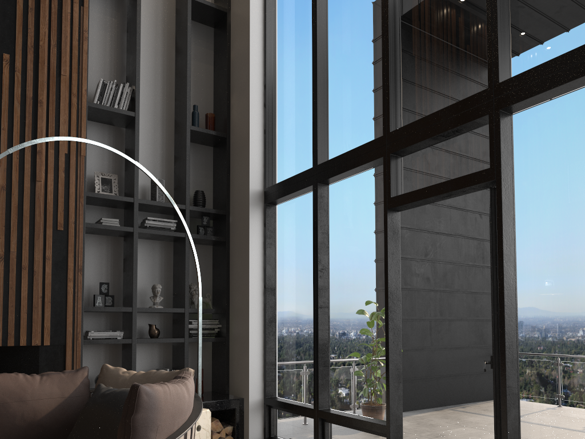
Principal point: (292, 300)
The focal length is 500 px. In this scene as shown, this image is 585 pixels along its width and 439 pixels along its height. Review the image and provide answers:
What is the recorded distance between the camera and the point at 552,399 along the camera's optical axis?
2.62 m

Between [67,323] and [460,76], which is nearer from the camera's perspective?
[460,76]

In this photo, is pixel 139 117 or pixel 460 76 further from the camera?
pixel 139 117

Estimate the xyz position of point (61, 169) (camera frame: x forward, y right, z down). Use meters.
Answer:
(4.19, -1.93, -1.10)

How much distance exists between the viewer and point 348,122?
407 cm

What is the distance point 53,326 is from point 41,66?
2.14 m

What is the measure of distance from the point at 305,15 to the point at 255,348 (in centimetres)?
314

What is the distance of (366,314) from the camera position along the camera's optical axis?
383 centimetres

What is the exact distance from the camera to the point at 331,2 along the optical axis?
4.30m

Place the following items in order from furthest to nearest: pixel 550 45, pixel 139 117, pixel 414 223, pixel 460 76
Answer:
pixel 414 223 > pixel 139 117 > pixel 460 76 > pixel 550 45

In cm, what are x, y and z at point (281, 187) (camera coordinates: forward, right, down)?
(469, -10, -106)

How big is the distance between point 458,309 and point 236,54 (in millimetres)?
4652

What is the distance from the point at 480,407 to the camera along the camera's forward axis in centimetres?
707

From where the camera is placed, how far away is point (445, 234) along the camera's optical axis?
7.35 metres

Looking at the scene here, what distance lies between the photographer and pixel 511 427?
2.73 meters

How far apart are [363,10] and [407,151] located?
1374 millimetres

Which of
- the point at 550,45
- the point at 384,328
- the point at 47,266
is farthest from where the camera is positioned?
the point at 47,266

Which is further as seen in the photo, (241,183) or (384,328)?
(241,183)

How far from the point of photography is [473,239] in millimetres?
7719

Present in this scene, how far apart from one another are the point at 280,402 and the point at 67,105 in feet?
10.4

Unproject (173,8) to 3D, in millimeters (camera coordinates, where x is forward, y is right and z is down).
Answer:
(5333, -1270, -3114)

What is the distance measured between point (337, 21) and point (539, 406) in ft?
11.3

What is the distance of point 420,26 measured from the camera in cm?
345
